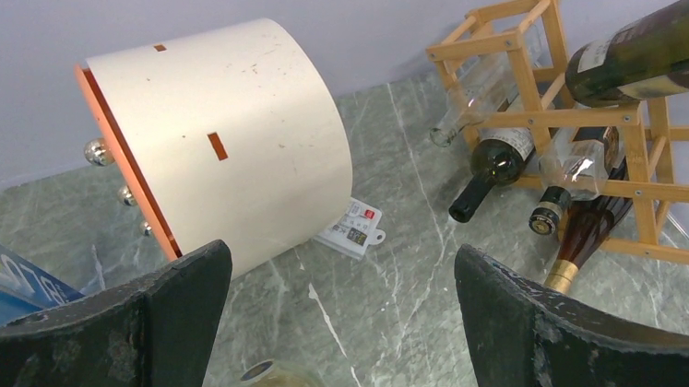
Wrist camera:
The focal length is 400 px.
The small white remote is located 40 centimeters from the end effector's fingertips.
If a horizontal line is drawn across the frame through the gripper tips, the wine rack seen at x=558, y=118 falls above it.
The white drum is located 20 centimeters from the end effector's fingertips.
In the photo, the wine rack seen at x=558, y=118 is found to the right of the gripper.
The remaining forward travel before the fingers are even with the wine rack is 30 centimeters.
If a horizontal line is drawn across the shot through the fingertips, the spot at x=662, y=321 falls below it.
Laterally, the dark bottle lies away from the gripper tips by 18 centimeters to the right.
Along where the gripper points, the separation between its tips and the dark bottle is 30 centimeters.
